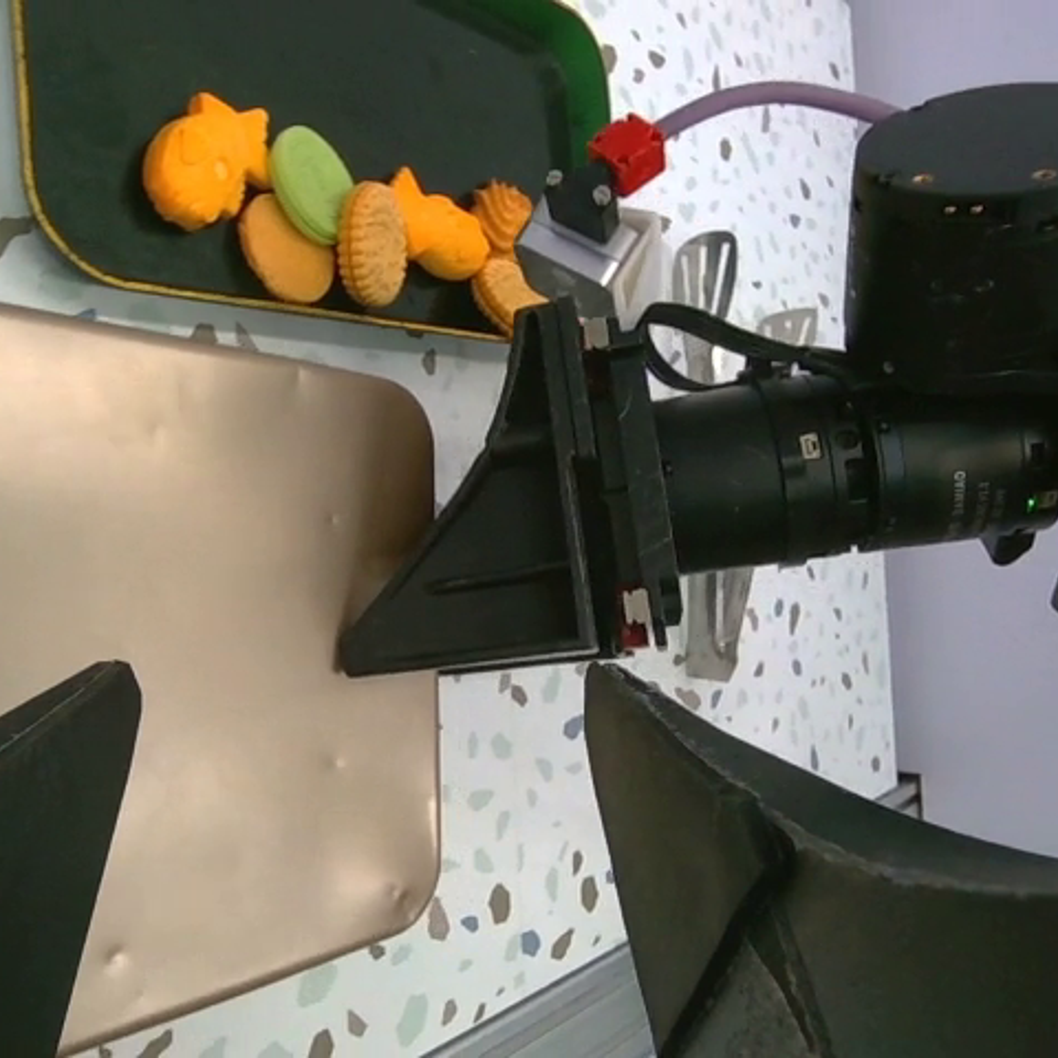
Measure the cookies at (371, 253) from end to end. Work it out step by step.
Real size ≈ 4.8 cm
Edge pixels: (371, 181), (371, 307)
Size in the image = 307 − 181 = 126 px
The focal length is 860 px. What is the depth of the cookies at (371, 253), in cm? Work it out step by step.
Distance = focal length × real size ÷ size in the image = 860 × 4.8 ÷ 126 = 32.8 cm
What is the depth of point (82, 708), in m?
0.121
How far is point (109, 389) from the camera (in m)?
0.219
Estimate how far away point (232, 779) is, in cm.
23.7
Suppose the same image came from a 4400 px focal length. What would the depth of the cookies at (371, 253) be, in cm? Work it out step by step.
Distance = focal length × real size ÷ size in the image = 4400 × 4.8 ÷ 126 = 167.6 cm
